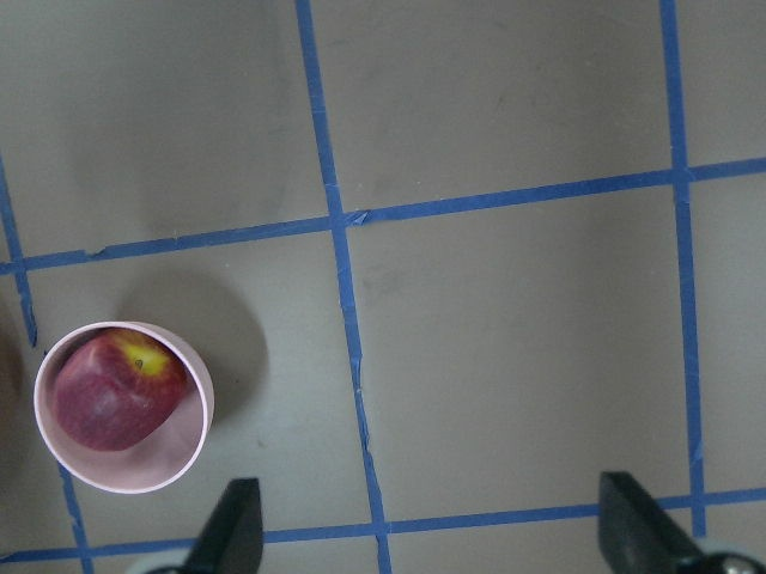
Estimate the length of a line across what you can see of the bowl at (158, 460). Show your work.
Real span ≈ 12.3 cm
Edges: (33, 403), (213, 411)
Span in pixels = sqrt((213 - 33)^2 + (411 - 403)^2) = 180 px
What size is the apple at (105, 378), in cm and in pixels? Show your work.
Real span ≈ 7.2 cm
Edges: (76, 350), (155, 428)
Span in pixels = sqrt((155 - 76)^2 + (428 - 350)^2) = 111 px
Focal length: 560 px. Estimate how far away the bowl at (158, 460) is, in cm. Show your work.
Depth = focal length * real span / span in pixels = 560 * 12.3 / 180 = 38.3 cm
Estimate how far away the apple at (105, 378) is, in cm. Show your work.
Depth = focal length * real span / span in pixels = 560 * 7.2 / 111 = 36.3 cm
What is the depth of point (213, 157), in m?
0.390
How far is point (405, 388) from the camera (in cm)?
40.8
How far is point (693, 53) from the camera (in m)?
0.358
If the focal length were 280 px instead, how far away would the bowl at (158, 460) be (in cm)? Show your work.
Depth = focal length * real span / span in pixels = 280 * 12.3 / 180 = 19.1 cm
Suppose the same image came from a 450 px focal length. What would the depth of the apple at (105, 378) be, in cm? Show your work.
Depth = focal length * real span / span in pixels = 450 * 7.2 / 111 = 29.2 cm
